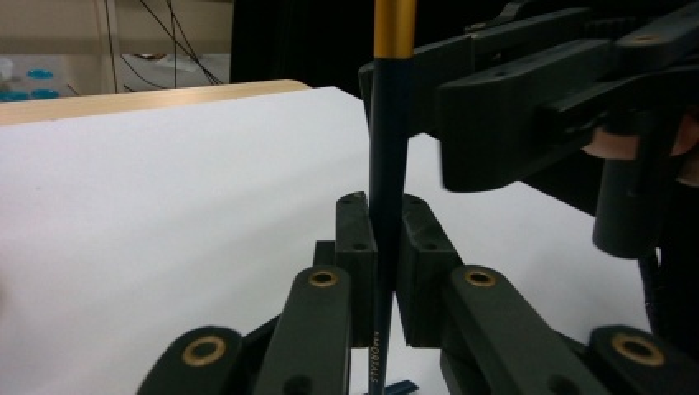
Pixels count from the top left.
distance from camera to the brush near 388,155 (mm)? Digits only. 87
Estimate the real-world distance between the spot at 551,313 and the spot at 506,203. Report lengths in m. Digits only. 0.161
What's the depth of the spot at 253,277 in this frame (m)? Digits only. 0.239
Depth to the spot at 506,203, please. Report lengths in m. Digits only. 0.414
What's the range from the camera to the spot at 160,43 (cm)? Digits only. 155.1
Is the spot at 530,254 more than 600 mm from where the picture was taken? no
